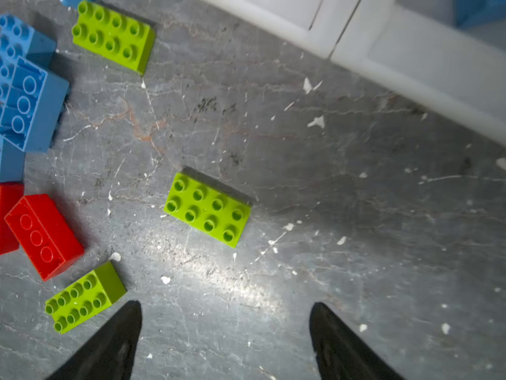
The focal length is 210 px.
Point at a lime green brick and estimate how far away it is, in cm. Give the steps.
Location: (211, 211)
Endpoints: (170, 191), (244, 228)
Size in pixels = sqrt((244 - 170)^2 + (228 - 191)^2) = 83 px
Real size: about 6.3 cm
Distance = focal length * real size / size in pixels = 210 * 6.3 / 83 = 15.9 cm
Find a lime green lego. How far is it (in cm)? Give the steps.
Location: (111, 34)
Endpoints: (77, 22), (150, 52)
Size in pixels = sqrt((150 - 77)^2 + (52 - 22)^2) = 79 px
Real size: about 6.5 cm
Distance = focal length * real size / size in pixels = 210 * 6.5 / 79 = 17.3 cm
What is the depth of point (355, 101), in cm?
14.3
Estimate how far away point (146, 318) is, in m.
0.191
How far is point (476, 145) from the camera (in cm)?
13.1
